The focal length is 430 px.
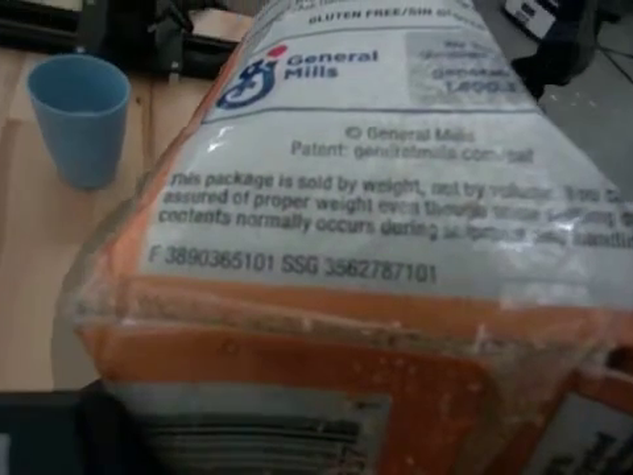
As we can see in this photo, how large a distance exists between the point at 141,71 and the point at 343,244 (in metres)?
0.57

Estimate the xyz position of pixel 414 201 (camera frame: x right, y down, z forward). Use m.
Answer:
(0.012, -0.005, 0.055)

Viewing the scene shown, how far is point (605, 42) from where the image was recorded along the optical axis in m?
3.96

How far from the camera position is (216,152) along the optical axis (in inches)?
2.37

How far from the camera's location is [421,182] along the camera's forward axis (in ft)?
0.18

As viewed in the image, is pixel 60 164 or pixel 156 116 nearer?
pixel 60 164

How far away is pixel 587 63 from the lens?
0.67 meters

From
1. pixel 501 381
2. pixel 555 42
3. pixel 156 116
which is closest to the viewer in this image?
pixel 501 381

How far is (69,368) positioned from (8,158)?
22.5 cm

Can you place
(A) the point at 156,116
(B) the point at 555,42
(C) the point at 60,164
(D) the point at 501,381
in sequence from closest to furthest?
(D) the point at 501,381, (C) the point at 60,164, (A) the point at 156,116, (B) the point at 555,42

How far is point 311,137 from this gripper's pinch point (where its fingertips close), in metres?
0.06

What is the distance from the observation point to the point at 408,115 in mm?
63

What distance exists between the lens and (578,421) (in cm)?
5.1

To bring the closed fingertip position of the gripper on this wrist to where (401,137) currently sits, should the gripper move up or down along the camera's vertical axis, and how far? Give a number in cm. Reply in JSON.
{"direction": "up", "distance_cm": 3.4}

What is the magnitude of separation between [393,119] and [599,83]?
4142 mm

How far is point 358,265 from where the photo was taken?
0.167 feet

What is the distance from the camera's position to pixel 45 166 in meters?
0.40

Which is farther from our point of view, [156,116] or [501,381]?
[156,116]

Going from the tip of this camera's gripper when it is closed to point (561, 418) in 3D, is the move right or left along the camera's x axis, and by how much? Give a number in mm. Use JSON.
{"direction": "right", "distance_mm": 27}

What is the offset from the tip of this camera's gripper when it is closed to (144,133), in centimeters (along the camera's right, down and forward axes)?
(-19.8, -13.8, 36.4)

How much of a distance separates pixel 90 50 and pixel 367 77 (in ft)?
1.75

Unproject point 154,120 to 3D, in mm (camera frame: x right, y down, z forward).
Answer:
(-191, -138, 492)

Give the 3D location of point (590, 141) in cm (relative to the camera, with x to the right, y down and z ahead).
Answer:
(171.4, -60.1, 279.5)

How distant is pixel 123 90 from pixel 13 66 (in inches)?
8.32

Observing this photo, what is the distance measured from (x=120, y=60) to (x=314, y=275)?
569mm

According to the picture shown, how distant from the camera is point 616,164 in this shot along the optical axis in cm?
273.6
